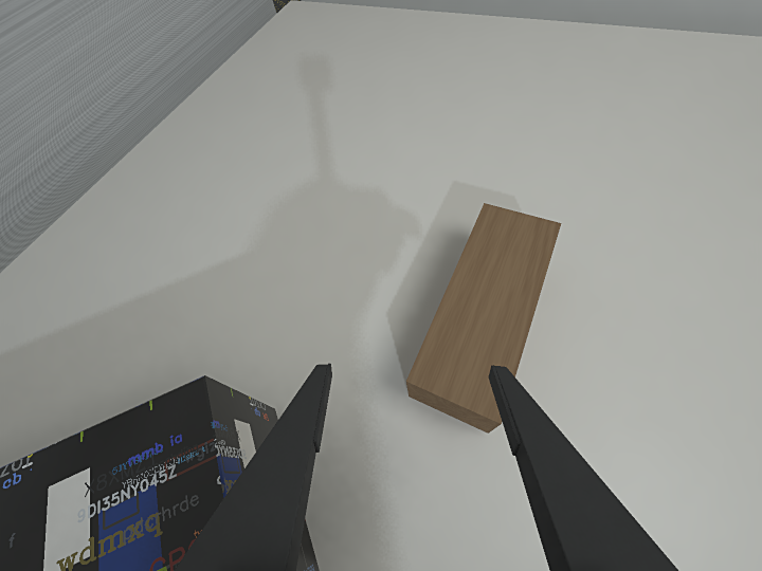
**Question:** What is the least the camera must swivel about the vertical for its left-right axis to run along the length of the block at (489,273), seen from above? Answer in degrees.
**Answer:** 64

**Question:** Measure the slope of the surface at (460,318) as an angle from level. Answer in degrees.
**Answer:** 0

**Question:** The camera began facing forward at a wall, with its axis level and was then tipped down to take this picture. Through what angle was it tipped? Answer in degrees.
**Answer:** 60

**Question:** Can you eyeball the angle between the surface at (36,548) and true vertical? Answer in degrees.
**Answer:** 90

